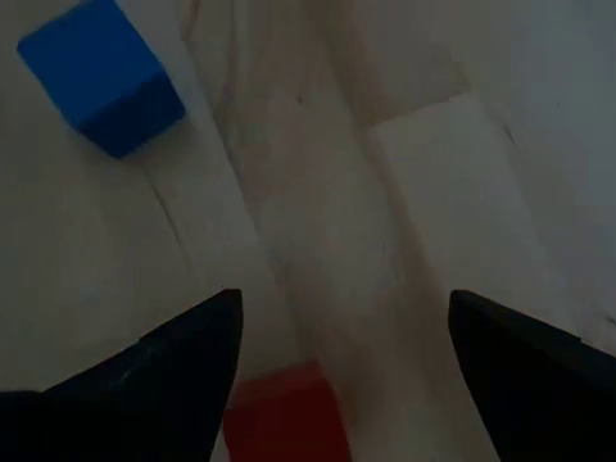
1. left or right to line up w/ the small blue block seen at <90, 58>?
left
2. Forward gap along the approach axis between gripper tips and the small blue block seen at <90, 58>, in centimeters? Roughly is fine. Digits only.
3
